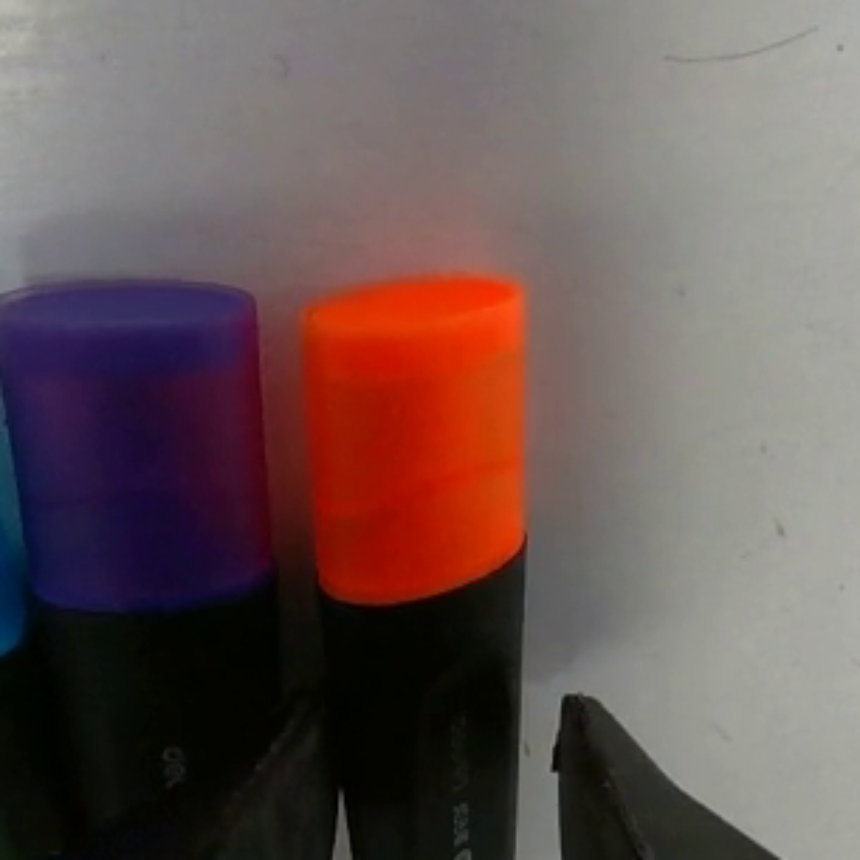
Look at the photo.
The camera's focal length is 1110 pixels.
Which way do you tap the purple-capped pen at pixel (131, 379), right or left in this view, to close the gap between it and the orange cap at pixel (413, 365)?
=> right
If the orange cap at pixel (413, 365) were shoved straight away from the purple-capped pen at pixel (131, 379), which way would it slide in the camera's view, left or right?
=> right
